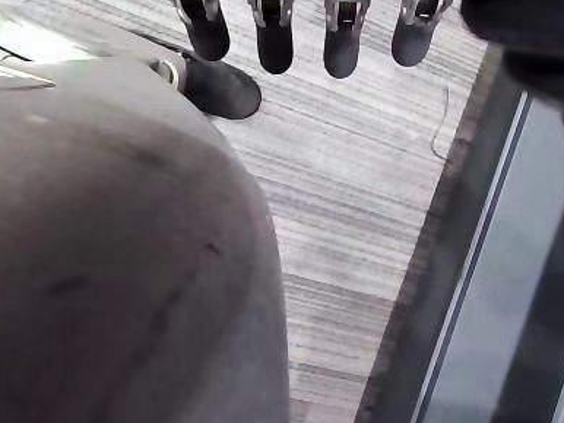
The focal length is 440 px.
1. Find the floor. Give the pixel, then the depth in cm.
328,175, 60 cm
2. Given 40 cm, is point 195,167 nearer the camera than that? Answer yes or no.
Yes
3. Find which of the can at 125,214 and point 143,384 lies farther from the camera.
I'd need a view that shows the can, and this one doesn't.
